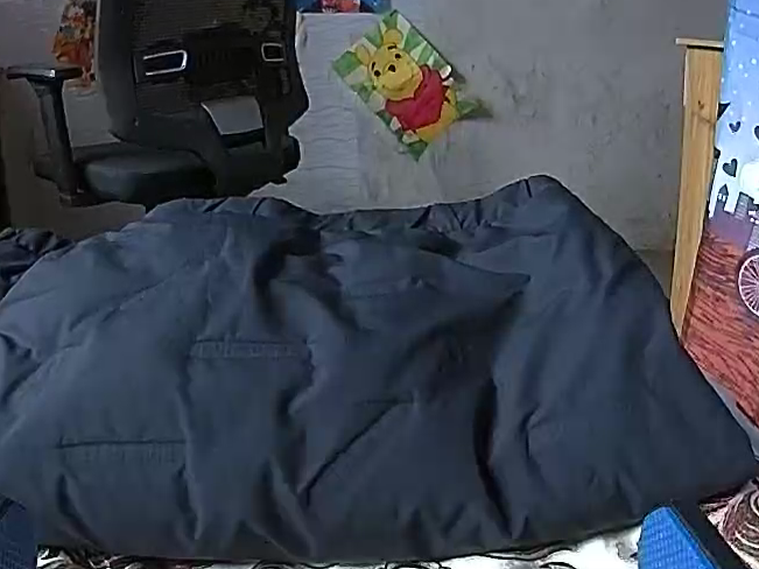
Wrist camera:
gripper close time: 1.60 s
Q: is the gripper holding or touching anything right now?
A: It doesn't appear to be holding anything; the blue tips at the bottom corners are wide apart, and I can't tell if they touch the bedding.
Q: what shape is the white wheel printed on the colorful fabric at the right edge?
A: round, with spokes
Q: Find the true width of the yellow bear poster located at (x=405, y=86).
A: ~0.39 m
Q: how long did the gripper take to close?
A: 1.60 s
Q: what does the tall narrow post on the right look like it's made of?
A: light brown wood
